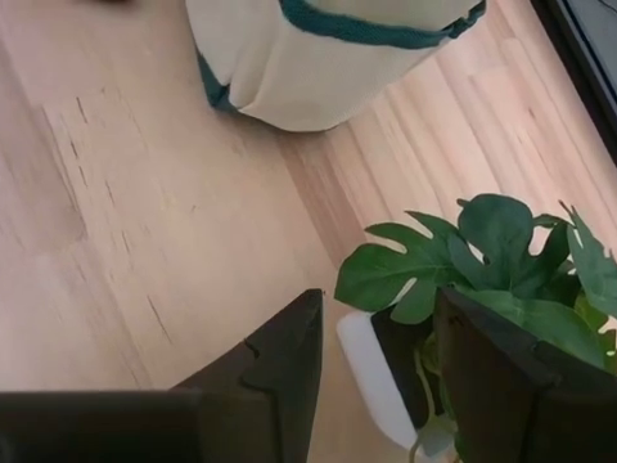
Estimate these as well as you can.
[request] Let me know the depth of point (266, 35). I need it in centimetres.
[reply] 16.9
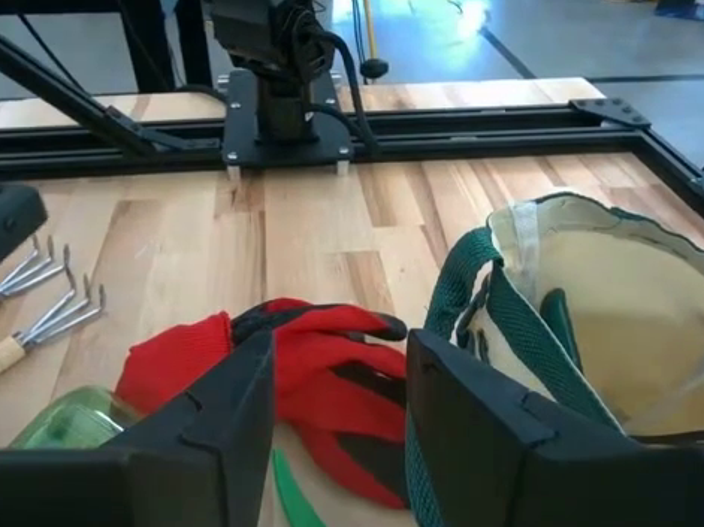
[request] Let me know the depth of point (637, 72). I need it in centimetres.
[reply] 287.9
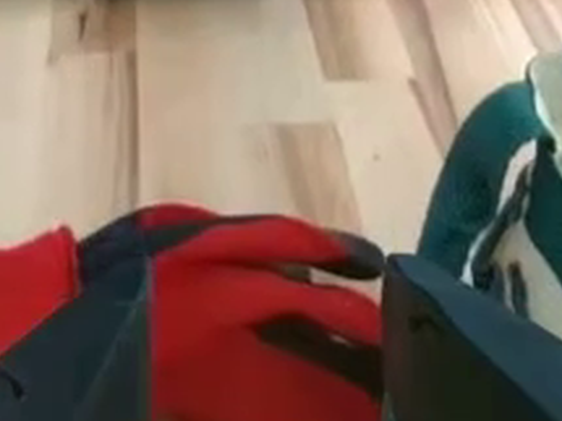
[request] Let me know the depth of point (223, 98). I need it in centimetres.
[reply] 40.8
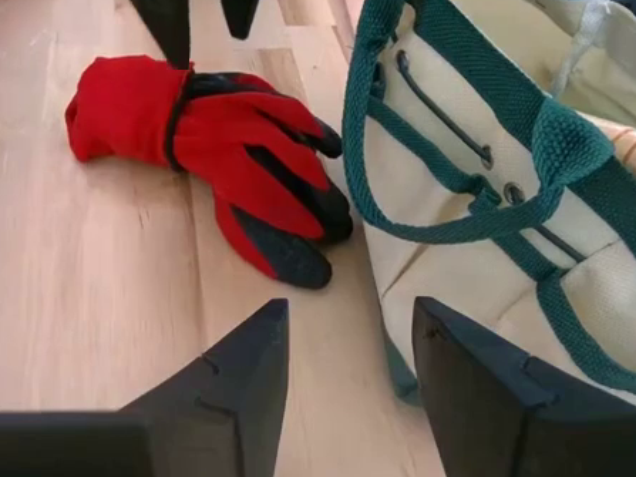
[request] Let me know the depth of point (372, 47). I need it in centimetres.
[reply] 19.6
